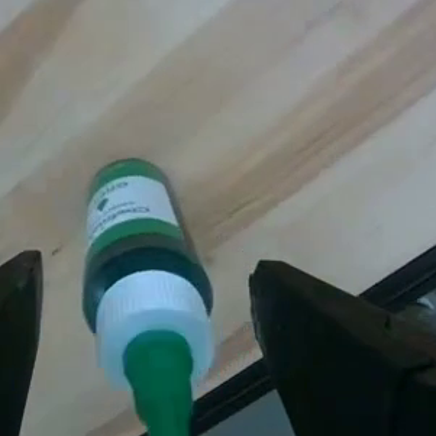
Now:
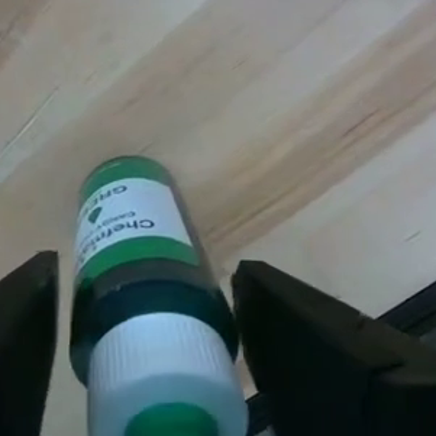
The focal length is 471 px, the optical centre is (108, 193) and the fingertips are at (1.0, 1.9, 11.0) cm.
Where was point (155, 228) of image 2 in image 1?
[150, 212]
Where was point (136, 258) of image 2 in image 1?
[134, 233]
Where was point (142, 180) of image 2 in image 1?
[141, 178]
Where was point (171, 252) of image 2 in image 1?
[163, 229]
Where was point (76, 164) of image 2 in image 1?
[85, 165]
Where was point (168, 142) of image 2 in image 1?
[164, 147]
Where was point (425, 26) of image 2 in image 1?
[375, 53]
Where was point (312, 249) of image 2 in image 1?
[288, 240]
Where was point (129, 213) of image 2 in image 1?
[130, 202]
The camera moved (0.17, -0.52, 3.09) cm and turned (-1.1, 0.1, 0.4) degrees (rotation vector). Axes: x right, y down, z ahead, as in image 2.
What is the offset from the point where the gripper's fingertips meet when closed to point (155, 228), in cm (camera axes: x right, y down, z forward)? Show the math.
Same point in image 1: (150, 212)
Lens distortion: small
Corrected for the turn = (150, 212) rotated by (1.1, -0.1, -0.4) degrees = (149, 203)
Disparity in y = 203 − 228 = -25 px
Pixels from centre = 203 − 193 = 10 px
Depth = (focal length × move down − pixels from centre × move ahead) / disparity = (471 × (-0.52) − 10 × 3.09) / (-25) = (-244.92 − 30.9) / (-25) = -275.82 / (-25) = 11.0 cm
Right of the camera = (x − centre x) × depth / focal length = (155 − 108) × 11.0 / 471 = 1.1 cm
Down from the camera = (y − centre y) × depth / focal length = (228 − 193) × 11.0 / 471 = 0.8 cm
Offset = (right, down, depth) − fingertips = (1.1, 0.8, 11.0) − (1.0, 1.9, 11.0) = (0.1, -1.1, 0.0) cm
Between the fingers? maybe
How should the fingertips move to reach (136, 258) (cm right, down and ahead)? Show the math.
Same point in image 1: (134, 233)
Lens distortion: small
Corrected for the turn = (134, 233) rotated by (1.1, -0.1, -0.4) degrees = (133, 224)
Disparity in y = 224 − 258 = -34 px
Pixels from centre = 224 − 193 = 31 px
Depth = (focal length × move down − pixels from centre × move ahead) / disparity = (471 × (-0.52) − 31 × 3.09) / (-34) = (-244.92 − 95.79) / (-34) = -340.71 / (-34) = 10.0 cm
Right of the camera = (x − centre x) × depth / focal length = (136 − 108) × 10.0 / 471 = 0.6 cm
Down from the camera = (y − centre y) × depth / focal length = (258 − 193) × 10.0 / 471 = 1.4 cm
Offset = (right, down, depth) − fingertips = (0.6, 1.4, 10.0) − (1.0, 1.9, 11.0) = (-0.4, -0.5, -1.0) cm
Between the fingers? yes
